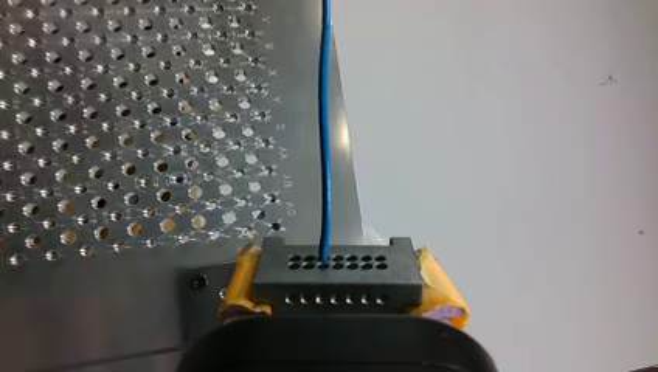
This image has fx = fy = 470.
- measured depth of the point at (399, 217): 38.5 centimeters
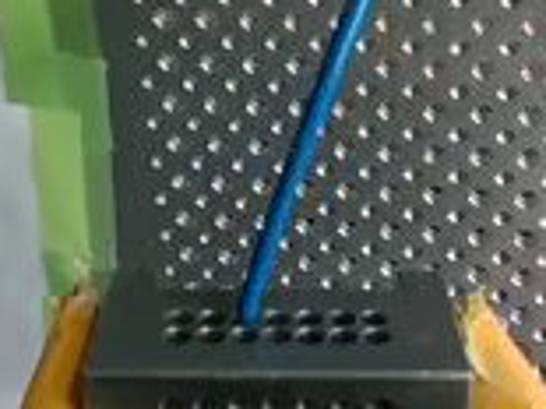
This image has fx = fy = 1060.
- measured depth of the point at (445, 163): 47.3 centimeters
